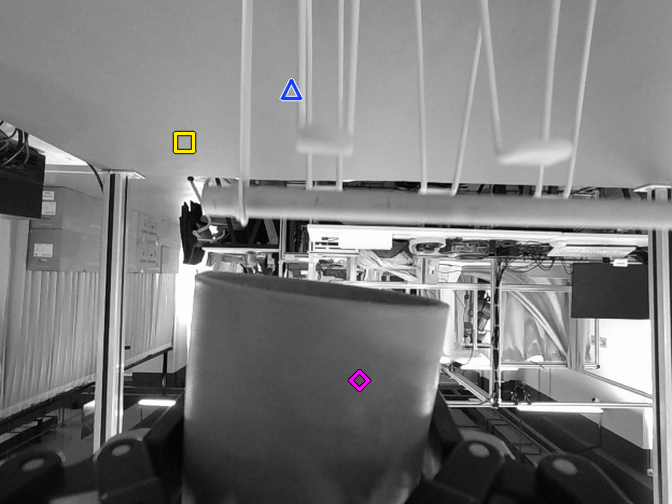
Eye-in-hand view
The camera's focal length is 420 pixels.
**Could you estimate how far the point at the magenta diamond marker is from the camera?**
Maybe 10.2 cm.

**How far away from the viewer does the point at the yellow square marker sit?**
Depth: 65.7 cm.

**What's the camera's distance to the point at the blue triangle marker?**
Approximately 46.6 cm.

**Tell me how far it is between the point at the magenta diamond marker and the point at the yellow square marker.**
64.0 cm

